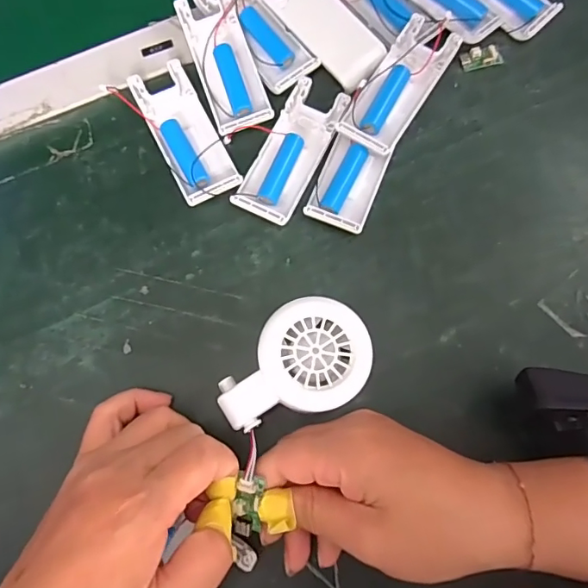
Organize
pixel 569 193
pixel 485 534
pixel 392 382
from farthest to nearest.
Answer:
1. pixel 569 193
2. pixel 392 382
3. pixel 485 534

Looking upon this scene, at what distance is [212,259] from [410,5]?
0.766 feet

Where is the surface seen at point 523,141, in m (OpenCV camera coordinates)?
(0.158, -0.105, 0.337)

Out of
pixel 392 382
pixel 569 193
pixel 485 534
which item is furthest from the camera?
pixel 569 193

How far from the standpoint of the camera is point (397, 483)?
0.717ft

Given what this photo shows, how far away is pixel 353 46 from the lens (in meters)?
0.337

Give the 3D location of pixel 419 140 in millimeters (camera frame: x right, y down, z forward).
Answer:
(87, -107, 338)

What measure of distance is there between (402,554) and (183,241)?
0.214m

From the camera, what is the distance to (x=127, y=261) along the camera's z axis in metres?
0.310

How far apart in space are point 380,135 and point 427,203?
0.055 m

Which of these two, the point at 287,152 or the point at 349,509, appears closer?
the point at 349,509

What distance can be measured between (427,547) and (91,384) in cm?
20.2

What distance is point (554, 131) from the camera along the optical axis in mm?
341

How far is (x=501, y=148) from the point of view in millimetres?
336

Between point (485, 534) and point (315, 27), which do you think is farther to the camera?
point (315, 27)

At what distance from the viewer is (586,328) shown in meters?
0.307

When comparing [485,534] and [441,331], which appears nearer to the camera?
[485,534]

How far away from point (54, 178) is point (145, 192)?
0.202 ft

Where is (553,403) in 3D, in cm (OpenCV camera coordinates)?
(13.0, 5.4, 25.0)

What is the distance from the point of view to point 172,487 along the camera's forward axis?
0.709ft

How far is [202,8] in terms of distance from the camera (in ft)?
1.127

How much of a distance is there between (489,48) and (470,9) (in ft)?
0.101

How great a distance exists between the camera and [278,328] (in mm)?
252
